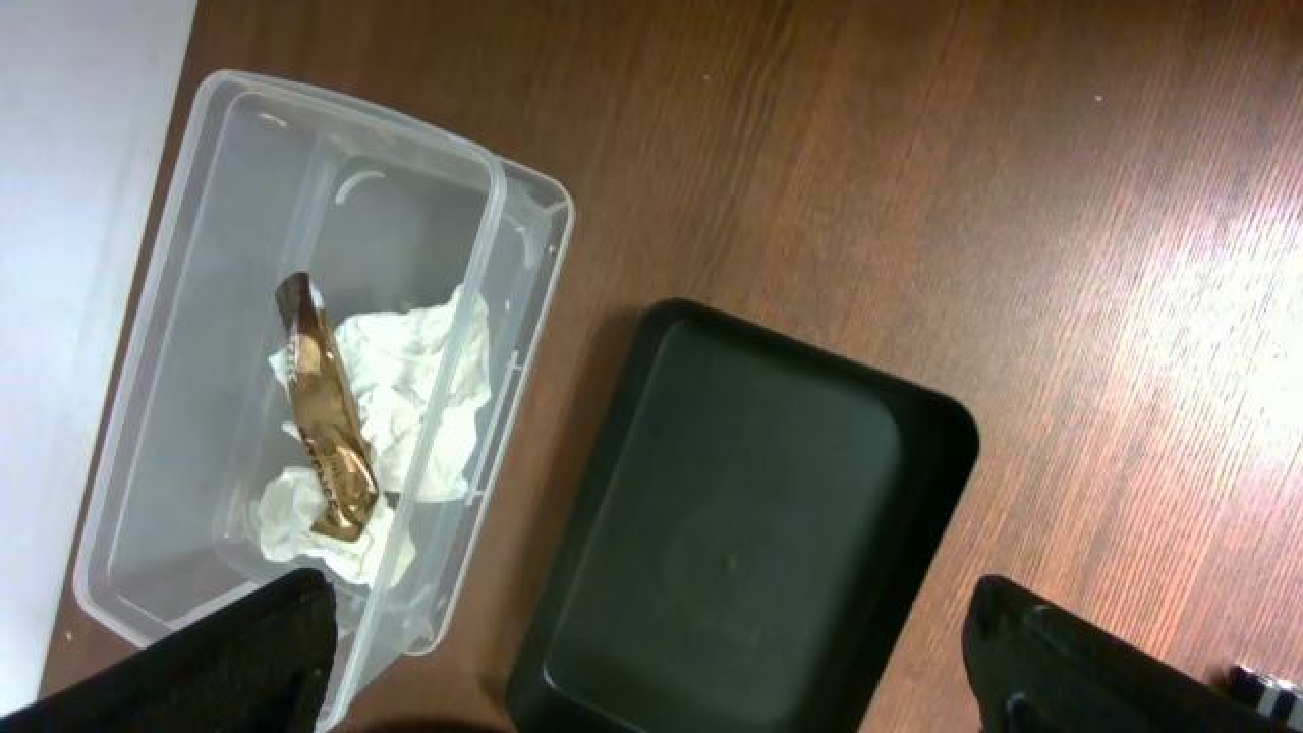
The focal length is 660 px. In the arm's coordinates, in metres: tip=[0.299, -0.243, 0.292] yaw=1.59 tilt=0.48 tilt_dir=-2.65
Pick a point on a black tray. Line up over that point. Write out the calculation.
Black tray: pixel (780, 465)
Going straight down, the gripper lands at: (765, 421)
Gap right in the picture ≈ 0.009 m
Gap up in the picture ≈ -0.026 m
Picture right, in the arm's axes = (cos(yaw), sin(yaw)) = (cos(1.59), sin(1.59)) = (-0.019, 1.000)
Picture up, in the arm's axes = (-sin(yaw), cos(yaw)) = (-1.000, -0.019)
Move = gap right × picture right + gap up × picture up = 0.009 × (-0.019, 1.000) + (-0.026) × (-1.000, -0.019) = (0.026, 0.009) m
Goal = tip + move = (0.299, -0.243) + (0.026, 0.009) = (0.325, -0.234) m
Distance to move = √(0.026² + 0.009²) = 0.028 m
Lined up to begin with (within 0.02 m)? 0.028 ≥ 0.02, so no
